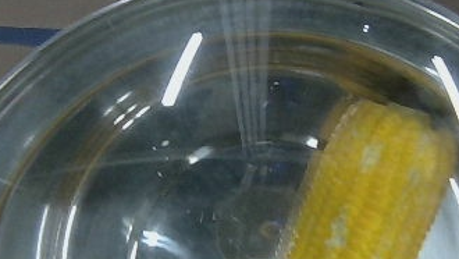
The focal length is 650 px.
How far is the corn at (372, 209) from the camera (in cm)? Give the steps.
Actual span ≈ 5.2 cm
Opposite edges: (304, 180), (426, 232)
Apparent span = sqrt((426 - 304)^2 + (232 - 180)^2) = 133 px
Distance from the camera = focal length * actual span / apparent span = 650 * 5.2 / 133 = 25.4 cm
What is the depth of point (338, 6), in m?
0.208
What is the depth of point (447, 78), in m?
0.212
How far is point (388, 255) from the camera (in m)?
0.245
